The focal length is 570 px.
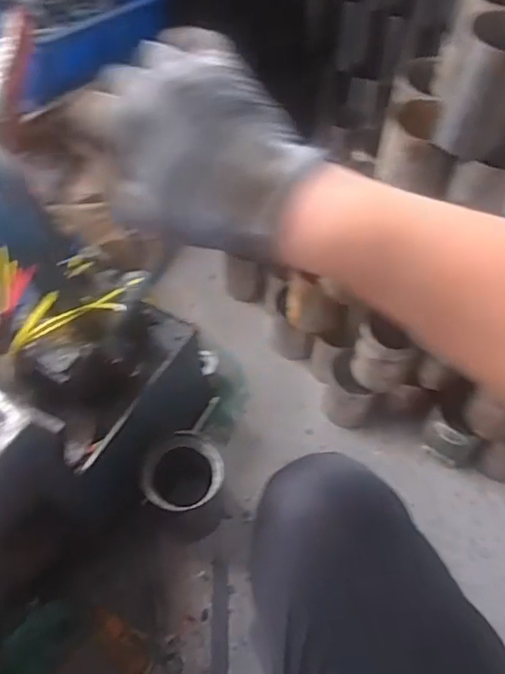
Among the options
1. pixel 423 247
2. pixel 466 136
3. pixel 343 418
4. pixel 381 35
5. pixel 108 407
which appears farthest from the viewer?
pixel 381 35

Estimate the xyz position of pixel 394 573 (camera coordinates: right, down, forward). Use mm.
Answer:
(127, 212, 518)

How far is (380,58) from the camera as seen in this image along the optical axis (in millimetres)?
1361

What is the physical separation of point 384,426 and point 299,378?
18.8cm

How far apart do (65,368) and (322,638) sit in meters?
0.43

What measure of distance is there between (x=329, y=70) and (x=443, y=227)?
1270 millimetres

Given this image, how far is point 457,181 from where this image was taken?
2.396 ft

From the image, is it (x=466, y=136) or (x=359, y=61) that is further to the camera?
(x=359, y=61)

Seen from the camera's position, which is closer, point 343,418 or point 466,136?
point 466,136

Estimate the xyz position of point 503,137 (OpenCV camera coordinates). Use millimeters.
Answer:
(281, -223, 657)

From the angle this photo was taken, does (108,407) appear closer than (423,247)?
No

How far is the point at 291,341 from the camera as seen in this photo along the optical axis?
1113mm

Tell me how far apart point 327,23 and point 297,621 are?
1.33 m

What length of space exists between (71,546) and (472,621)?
0.58m

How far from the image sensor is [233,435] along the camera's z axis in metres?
1.04

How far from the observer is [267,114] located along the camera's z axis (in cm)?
32.9

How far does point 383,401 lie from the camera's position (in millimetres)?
1063

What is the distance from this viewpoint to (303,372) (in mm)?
1073

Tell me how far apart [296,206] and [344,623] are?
0.37m

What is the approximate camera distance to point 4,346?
2.309 ft

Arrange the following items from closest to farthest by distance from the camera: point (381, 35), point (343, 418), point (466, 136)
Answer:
point (466, 136)
point (343, 418)
point (381, 35)

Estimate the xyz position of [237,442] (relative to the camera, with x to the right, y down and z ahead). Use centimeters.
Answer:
(-2.8, 18.9, 102.6)

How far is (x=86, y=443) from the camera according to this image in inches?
29.48
